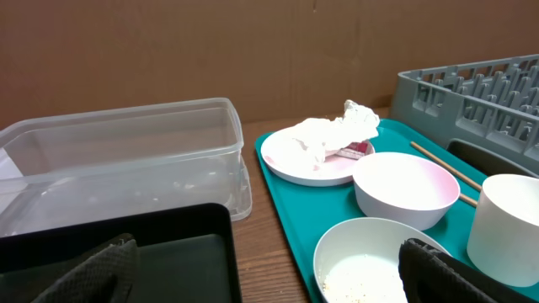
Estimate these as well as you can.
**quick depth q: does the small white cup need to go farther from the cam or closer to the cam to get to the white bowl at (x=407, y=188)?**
farther

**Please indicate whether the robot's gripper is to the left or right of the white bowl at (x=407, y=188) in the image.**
left

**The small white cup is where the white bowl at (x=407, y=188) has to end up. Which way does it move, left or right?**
right

